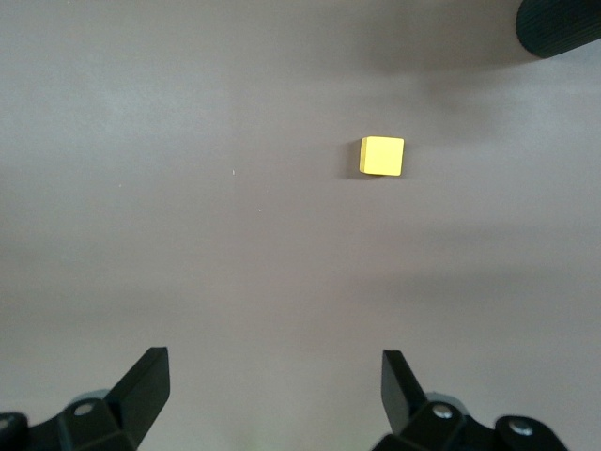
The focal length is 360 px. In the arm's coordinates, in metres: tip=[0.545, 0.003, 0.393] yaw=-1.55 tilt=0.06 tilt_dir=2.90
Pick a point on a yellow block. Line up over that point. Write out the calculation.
Yellow block: pixel (380, 152)
Going straight down, the gripper lands at: (296, 222)
Gap right in the picture ~ 0.114 m
Gap up in the picture ~ 0.102 m
Picture right, in the arm's axes = (cos(yaw), sin(yaw)) = (cos(-1.55), sin(-1.55)) = (0.021, -1.000)
Picture up, in the arm's axes = (-sin(yaw), cos(yaw)) = (1.000, 0.021)
Move = gap right * picture right + gap up * picture up = 0.114 * (0.021, -1.000) + 0.102 * (1.000, 0.021) = (0.104, -0.112) m
New position = tip + move = (0.545, 0.003) + (0.104, -0.112) = (0.649, -0.109) m
Length of the move = sqrt(0.104**2 + (-0.112)**2) = 0.153 m
Lined up before moving (within 0.02 m)? 0.153 >= 0.02, so no
